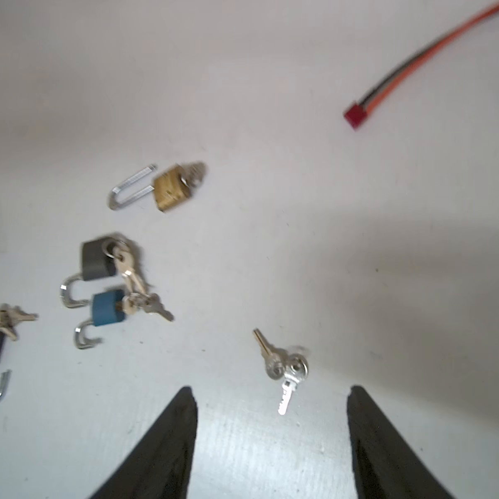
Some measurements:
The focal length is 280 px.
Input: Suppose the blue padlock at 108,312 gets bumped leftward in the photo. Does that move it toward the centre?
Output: No
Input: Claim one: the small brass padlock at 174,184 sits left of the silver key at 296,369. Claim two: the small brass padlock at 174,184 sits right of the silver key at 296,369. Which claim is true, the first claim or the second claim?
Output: The first claim
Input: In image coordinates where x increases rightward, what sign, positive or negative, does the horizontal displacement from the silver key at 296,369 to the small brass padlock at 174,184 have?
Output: Negative
